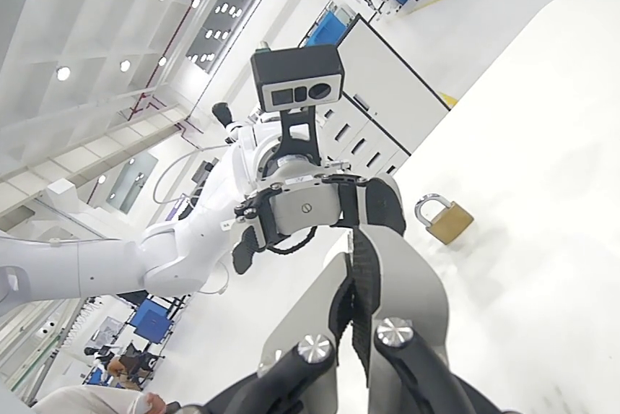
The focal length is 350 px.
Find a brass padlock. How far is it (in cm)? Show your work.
Position in the image: (447, 224)
Edge pixels: (429, 232), (453, 201)
Apparent span = √((453 - 429)² + (232 - 201)²) = 39 px
Actual span ≈ 4.2 cm
Depth = focal length · actual span / apparent span = 350 · 4.2 / 39 = 37.7 cm
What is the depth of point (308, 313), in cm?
9.9
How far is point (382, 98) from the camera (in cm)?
222.8
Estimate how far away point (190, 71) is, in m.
5.62
